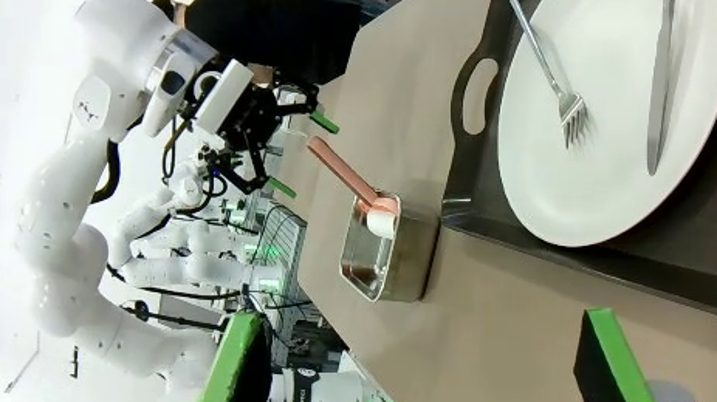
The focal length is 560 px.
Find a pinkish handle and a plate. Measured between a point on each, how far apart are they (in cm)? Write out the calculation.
Pinkish handle: pixel (349, 177), depth ≈ 67.3 cm
Plate: pixel (579, 195), depth ≈ 41.5 cm
Gap across the image ≈ 21.3 cm
Depth gap = 67.3 - 41.5 = 25.8 cm
Distance = √(gap across the image² + depth gap²) = √(21.3² + 25.8²) = 33.5 cm
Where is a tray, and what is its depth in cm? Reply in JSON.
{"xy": [714, 246], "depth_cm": 30.5}
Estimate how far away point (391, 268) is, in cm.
60.6
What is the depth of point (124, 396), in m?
3.624
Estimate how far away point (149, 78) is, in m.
0.560
